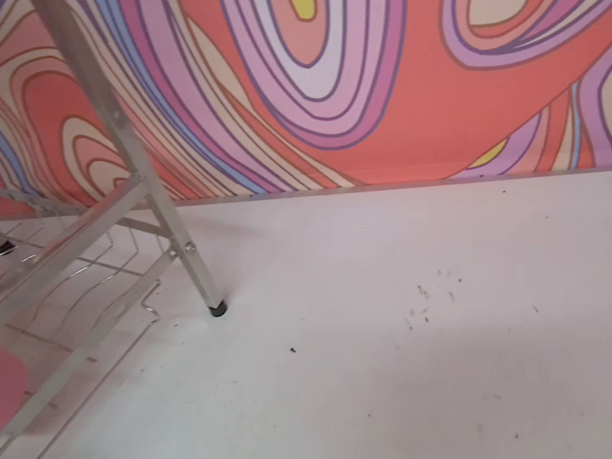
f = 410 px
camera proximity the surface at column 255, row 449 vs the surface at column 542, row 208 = the surface at column 255, row 449
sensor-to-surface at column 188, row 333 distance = 15.7 inches
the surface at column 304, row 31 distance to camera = 17.4 inches
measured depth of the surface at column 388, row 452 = 11.0 inches
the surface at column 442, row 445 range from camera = 10.7 inches
